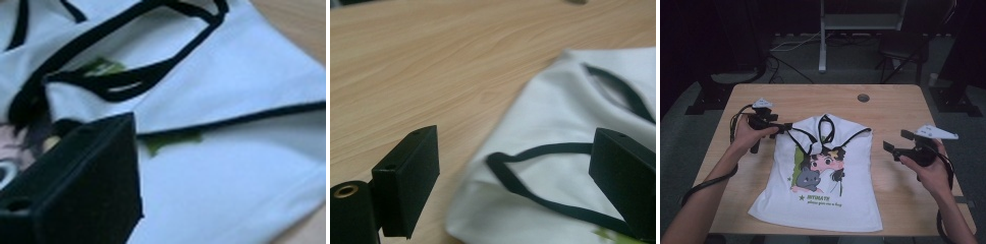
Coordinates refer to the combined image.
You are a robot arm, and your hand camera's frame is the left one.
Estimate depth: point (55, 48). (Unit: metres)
0.303 m

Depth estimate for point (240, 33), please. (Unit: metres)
0.292 m

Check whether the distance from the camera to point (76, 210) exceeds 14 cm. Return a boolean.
False

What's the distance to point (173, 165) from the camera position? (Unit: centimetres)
24.0 cm

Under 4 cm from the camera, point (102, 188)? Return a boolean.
False

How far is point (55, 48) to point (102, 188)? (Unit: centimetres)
22.8 cm

